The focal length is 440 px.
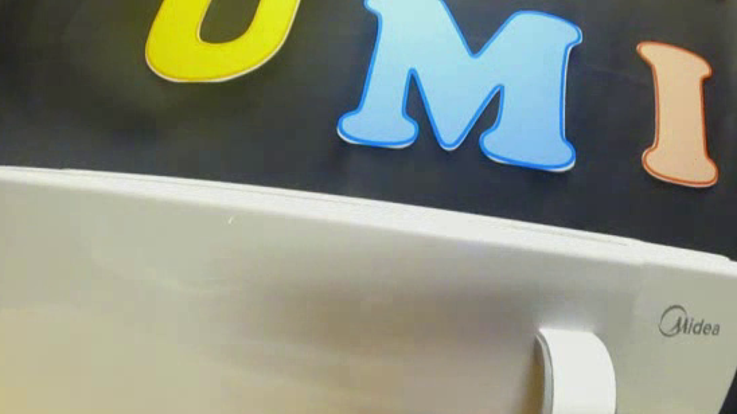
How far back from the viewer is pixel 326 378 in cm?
13.6

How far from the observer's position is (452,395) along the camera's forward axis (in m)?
0.131

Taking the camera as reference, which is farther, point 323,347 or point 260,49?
point 260,49

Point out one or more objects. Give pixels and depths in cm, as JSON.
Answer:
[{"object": "microwave door", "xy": [252, 355], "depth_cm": 13.8}]

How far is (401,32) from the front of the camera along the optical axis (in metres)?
0.646

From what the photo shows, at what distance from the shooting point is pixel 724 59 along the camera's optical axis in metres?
0.606

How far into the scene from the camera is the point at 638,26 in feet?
2.064

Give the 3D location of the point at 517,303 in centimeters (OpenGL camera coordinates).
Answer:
(4.7, -3.4, -13.0)

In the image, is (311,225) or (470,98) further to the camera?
(470,98)

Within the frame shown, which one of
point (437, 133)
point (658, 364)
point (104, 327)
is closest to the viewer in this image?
point (658, 364)

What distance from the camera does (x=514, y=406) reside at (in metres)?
0.129

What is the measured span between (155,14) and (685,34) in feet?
3.227

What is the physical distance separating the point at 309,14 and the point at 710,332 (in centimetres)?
72.3

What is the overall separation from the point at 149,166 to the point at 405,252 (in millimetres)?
631

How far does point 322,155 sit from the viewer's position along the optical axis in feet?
2.054

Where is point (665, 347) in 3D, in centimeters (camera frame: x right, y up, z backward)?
(10.6, -5.5, -12.4)

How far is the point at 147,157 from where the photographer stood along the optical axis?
644 mm

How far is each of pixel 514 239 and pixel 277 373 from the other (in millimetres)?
93
